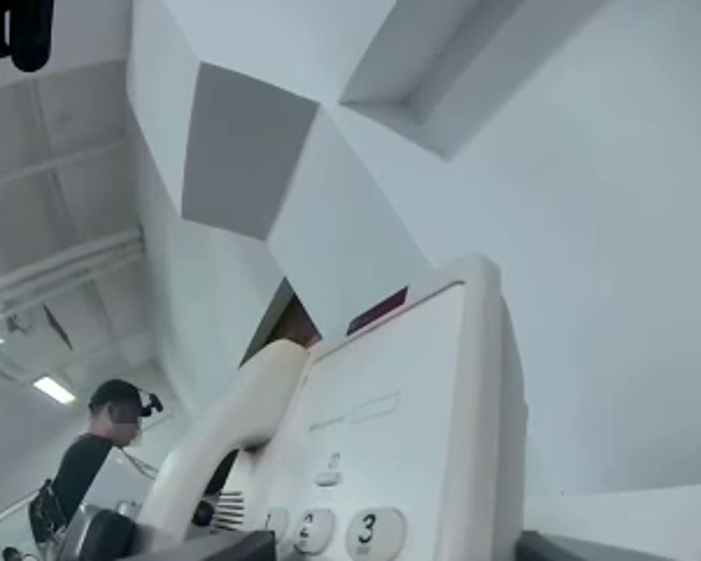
Prompt: What's the depth of the spot at (x=429, y=464) in this frame? No need to be exact. Spell it out.
Response: Seven centimetres

Prompt: Measure how far the spot at (x=85, y=143) and the spot at (x=450, y=420) are from each other. No need to be exact. Spell it out.
Response: Two hundred forty-seven centimetres

Prompt: Range to the spot at (x=192, y=341)? No need to be exact. Spell it out.
Response: Two hundred twenty centimetres

Prompt: Estimate the distance that separates the spot at (x=189, y=247) and the spot at (x=243, y=501). No need to be exact. Spell it out.
Response: One hundred sixty-two centimetres

Prompt: From this vantage point, how far off is the spot at (x=541, y=164)? No need to be exact. Spell it out.
Response: Fifty centimetres

Prompt: Looking at this photo, what's the depth of the spot at (x=243, y=501)? No need to be exact. Spell it out.
Response: Eleven centimetres

Prompt: What's the distance to the spot at (x=85, y=143) from the camera position? No need to be exact. Spell it out.
Response: One hundred eighty centimetres

